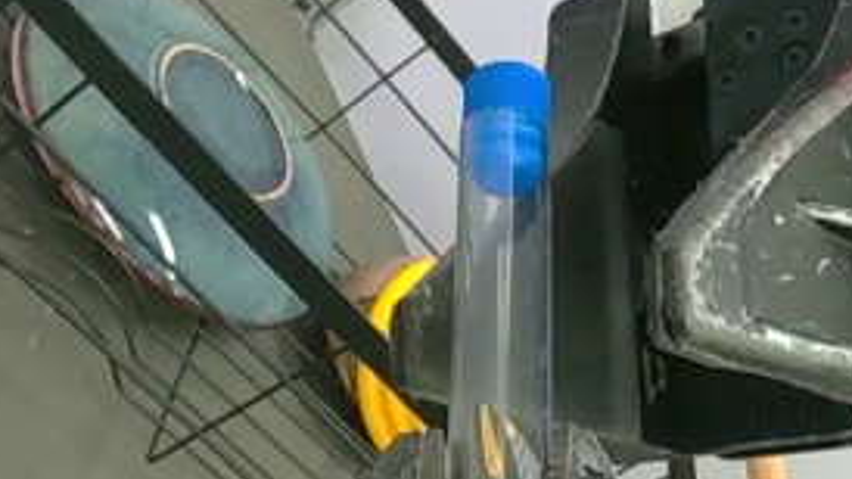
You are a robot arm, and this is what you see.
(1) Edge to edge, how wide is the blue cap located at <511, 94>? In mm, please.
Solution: Just about 11 millimetres.
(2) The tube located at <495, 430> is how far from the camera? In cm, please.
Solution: Somewhere near 14.2 centimetres.
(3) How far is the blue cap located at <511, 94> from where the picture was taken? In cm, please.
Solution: Looks like 16.9 centimetres.
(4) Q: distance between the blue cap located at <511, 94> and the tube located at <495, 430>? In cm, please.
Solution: It comes to 5.2 centimetres.
